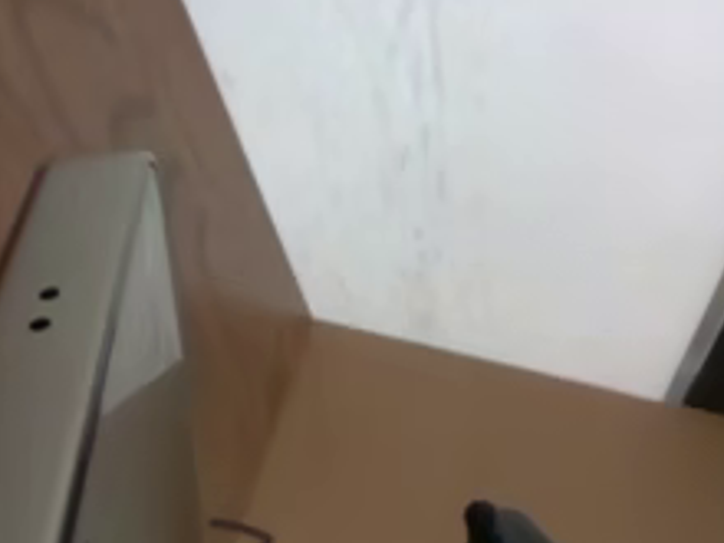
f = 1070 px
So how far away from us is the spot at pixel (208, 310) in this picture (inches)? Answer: I'd say 32.5 inches.
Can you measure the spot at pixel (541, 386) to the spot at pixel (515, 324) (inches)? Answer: About 4.2 inches, straight-line.
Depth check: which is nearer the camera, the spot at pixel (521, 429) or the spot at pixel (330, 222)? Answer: The spot at pixel (330, 222) is nearer the lens.
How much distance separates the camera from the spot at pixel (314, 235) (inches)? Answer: That's 36.8 inches.
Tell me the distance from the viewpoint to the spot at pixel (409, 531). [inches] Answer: Roughly 39.9 inches.
